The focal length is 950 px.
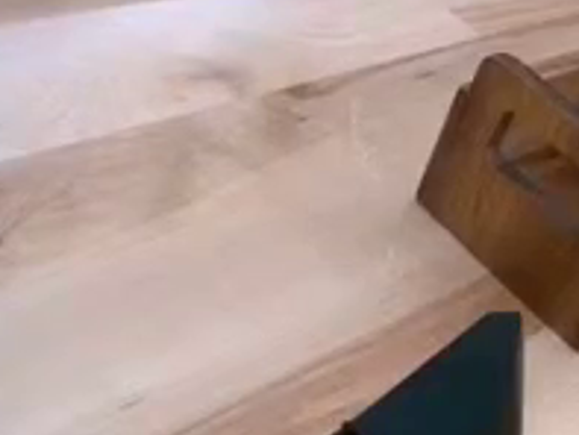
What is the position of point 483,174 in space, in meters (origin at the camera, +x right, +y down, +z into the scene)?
(0.060, -0.013, 0.293)

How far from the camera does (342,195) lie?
0.317m

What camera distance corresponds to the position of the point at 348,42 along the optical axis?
38.7 cm

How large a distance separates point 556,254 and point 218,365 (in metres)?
0.101

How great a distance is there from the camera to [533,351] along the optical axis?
11.07 inches

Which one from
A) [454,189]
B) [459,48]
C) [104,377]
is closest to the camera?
[104,377]

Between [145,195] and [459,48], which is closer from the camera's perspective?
[145,195]

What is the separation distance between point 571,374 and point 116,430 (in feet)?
0.416

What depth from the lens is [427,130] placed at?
1.163 feet

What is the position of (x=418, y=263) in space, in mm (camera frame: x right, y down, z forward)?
(41, 14, 300)

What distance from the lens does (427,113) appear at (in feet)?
1.191

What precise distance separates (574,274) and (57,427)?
5.60 inches

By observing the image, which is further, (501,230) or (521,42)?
(521,42)

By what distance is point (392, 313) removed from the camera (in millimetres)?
282

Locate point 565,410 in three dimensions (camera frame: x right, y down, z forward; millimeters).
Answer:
(78, 56, 266)

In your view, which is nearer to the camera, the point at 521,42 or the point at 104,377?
the point at 104,377

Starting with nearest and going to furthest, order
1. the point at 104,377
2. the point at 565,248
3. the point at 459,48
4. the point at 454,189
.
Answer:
1. the point at 104,377
2. the point at 565,248
3. the point at 454,189
4. the point at 459,48

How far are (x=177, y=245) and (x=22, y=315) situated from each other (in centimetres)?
4.6

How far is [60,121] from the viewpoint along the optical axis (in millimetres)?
315

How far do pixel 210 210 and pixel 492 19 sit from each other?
0.195 meters

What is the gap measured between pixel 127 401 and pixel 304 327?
0.168 ft

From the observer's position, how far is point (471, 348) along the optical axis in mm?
93

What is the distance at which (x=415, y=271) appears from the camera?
29.6 centimetres
